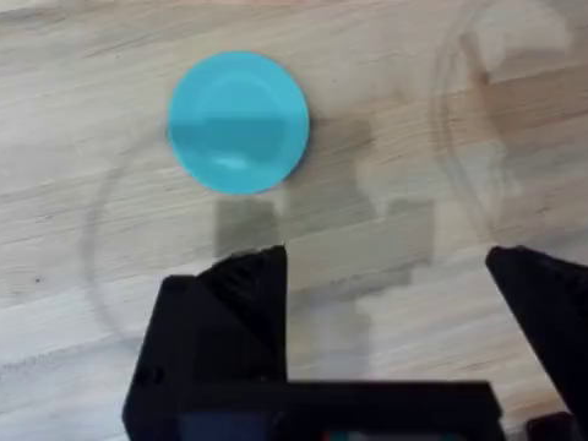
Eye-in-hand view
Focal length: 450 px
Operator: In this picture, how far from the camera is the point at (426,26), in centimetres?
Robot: Approximately 38.2 cm
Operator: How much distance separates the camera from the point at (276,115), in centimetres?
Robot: Approximately 37.2 cm
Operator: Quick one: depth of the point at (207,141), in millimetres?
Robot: Approximately 370 mm
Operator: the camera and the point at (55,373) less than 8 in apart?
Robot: No
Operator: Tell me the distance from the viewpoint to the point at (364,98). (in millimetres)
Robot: Approximately 383 mm
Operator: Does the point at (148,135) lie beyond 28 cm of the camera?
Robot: Yes
